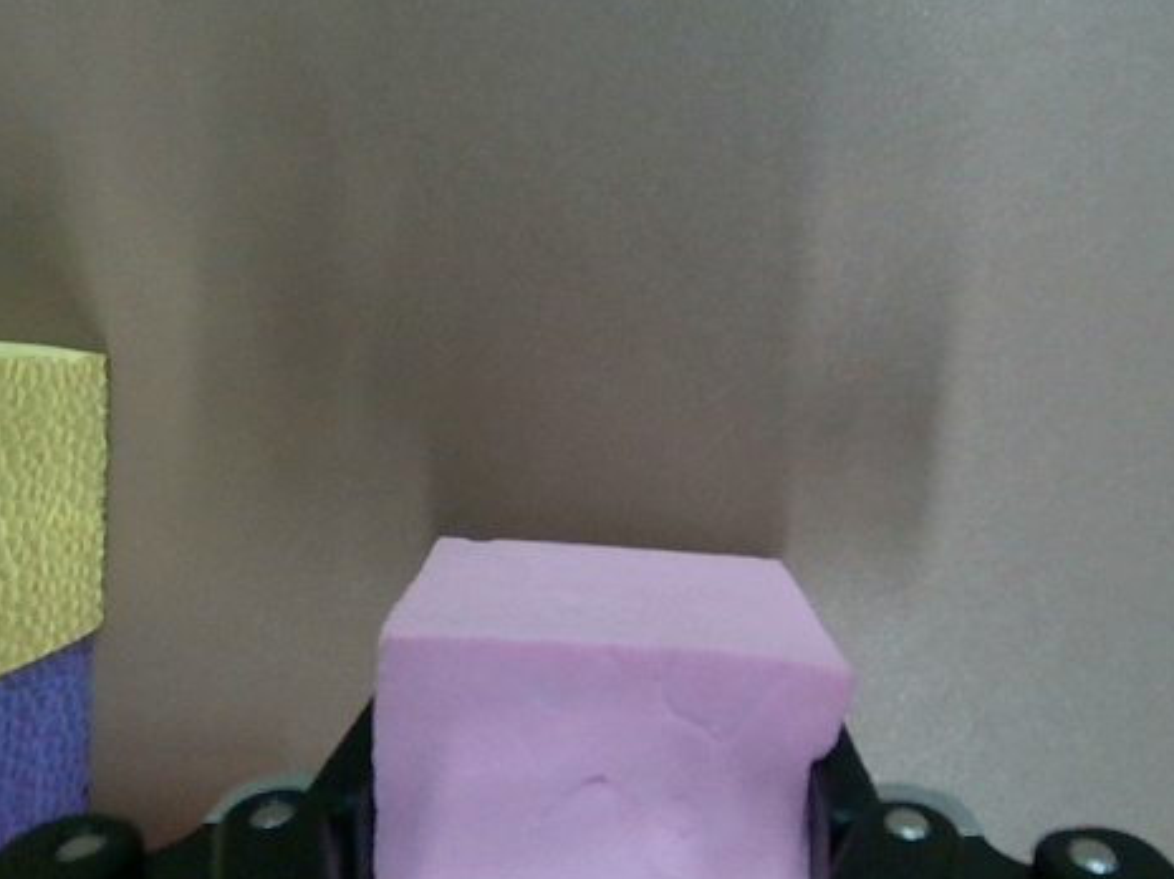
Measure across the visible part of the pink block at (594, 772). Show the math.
Physical size ≈ 5.4 cm
Edge pixels: (375, 759), (804, 785)
Apparent size = √((804 - 375)² + (785 - 759)²) = 430 px
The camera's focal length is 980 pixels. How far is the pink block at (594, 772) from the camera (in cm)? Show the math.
Depth = focal length × physical size / apparent size = 980 × 5.4 / 430 = 12.3 cm
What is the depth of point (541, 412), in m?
0.19
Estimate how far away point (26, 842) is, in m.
0.11
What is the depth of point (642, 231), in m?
0.19
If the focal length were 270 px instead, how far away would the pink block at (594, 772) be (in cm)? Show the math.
Depth = focal length × physical size / apparent size = 270 × 5.4 / 430 = 3.4 cm
